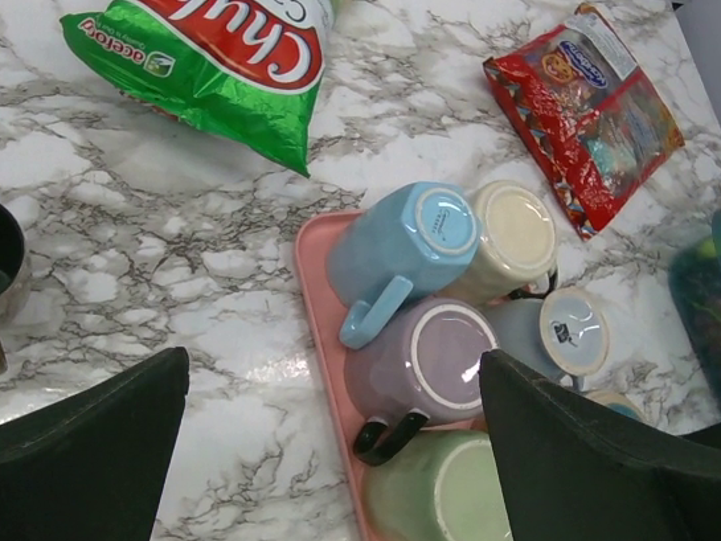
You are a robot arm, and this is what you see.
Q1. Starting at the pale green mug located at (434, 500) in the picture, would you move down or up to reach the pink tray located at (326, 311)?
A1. Up.

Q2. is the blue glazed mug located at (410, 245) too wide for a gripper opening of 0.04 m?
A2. Yes.

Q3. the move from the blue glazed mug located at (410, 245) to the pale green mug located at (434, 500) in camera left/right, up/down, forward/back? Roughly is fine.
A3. Right 0.01 m, down 0.15 m and back 0.02 m.

